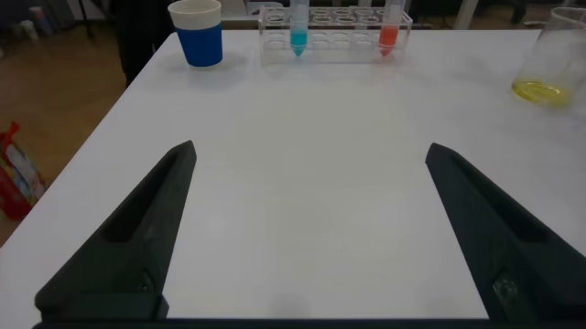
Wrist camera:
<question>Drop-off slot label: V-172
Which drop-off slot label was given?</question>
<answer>The drop-off slot label is V-172.</answer>
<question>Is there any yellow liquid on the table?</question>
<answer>Yes, there's some in the bottom of a clear container.</answer>
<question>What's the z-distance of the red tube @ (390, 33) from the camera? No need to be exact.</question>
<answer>18 inches</answer>
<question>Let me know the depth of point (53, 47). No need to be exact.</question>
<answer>92 inches</answer>
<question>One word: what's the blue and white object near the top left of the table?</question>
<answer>Cup</answer>
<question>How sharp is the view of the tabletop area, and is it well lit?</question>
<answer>The tabletop is evenly lit and reasonably clear, though the image is a bit soft and low-res.</answer>
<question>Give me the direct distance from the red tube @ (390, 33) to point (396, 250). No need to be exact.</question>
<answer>14 inches</answer>
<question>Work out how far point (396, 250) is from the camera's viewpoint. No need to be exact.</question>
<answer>10 inches</answer>
